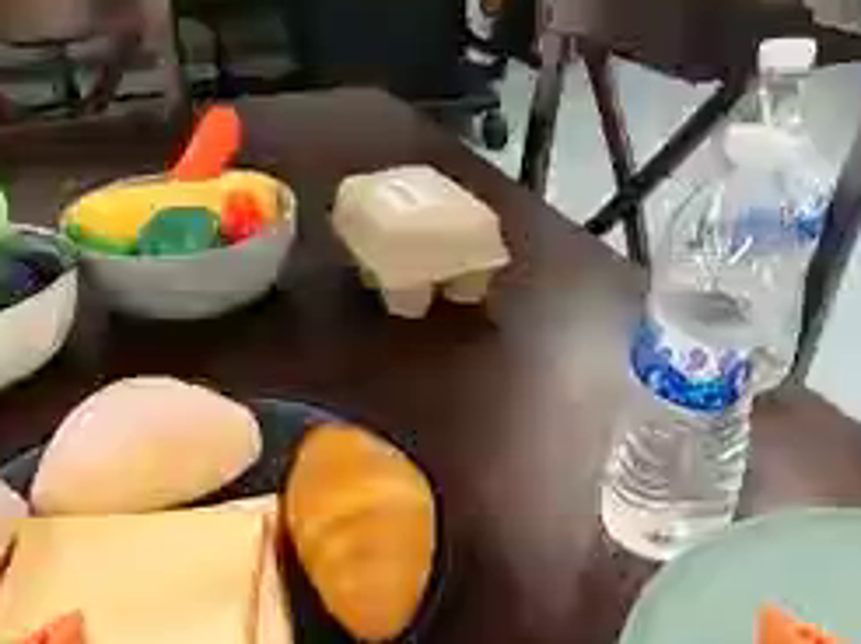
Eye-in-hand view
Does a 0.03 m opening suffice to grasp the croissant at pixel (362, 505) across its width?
No.

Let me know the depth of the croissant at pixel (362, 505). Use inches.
The camera is 14.3 in from the croissant at pixel (362, 505).

